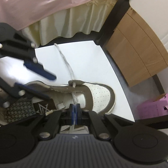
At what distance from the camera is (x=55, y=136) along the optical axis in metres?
0.06

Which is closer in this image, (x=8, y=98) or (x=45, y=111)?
(x=8, y=98)

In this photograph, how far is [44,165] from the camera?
1.12 inches

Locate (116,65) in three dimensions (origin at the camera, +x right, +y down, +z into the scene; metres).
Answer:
(0.289, -0.162, 0.843)

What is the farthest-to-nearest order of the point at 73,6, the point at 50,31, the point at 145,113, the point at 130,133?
the point at 145,113, the point at 50,31, the point at 73,6, the point at 130,133

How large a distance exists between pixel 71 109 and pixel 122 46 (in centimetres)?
67.7

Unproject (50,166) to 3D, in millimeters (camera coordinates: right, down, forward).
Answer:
(-12, 34, 29)

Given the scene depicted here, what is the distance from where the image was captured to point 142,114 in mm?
719

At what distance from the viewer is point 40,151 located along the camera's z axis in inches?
1.44

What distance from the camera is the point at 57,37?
0.60 m

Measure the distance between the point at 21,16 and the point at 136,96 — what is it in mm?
983

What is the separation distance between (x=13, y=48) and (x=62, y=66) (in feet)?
0.55

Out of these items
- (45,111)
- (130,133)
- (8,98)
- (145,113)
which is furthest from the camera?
(145,113)

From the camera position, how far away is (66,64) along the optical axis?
283mm

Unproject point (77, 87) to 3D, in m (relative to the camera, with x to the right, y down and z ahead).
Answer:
(-0.012, 0.007, 0.189)

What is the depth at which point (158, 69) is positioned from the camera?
46.2cm

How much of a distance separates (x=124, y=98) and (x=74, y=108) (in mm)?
222

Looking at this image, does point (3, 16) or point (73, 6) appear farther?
point (73, 6)

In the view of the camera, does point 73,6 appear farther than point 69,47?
Yes

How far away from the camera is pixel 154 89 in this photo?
0.89m

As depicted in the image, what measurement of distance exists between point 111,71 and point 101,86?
0.12 metres

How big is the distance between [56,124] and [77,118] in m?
0.03

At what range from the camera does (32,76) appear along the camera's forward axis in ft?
0.81
